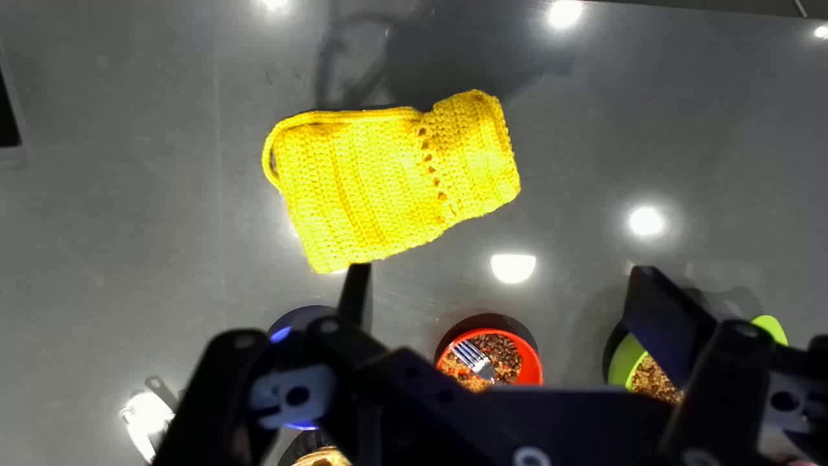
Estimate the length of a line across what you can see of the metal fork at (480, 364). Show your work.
Physical size: about 6.9 cm
Edges: (456, 343), (494, 376)
Apparent size = sqrt((494 - 456)^2 + (376 - 343)^2) = 50 px
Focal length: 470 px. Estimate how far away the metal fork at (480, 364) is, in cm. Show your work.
Depth = focal length * physical size / apparent size = 470 * 6.9 / 50 = 64.9 cm
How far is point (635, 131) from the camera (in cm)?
58.8
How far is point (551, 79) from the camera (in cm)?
56.4
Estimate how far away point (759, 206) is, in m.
0.627
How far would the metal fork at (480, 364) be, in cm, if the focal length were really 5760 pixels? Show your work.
Depth = focal length * physical size / apparent size = 5760 * 6.9 / 50 = 794.9 cm
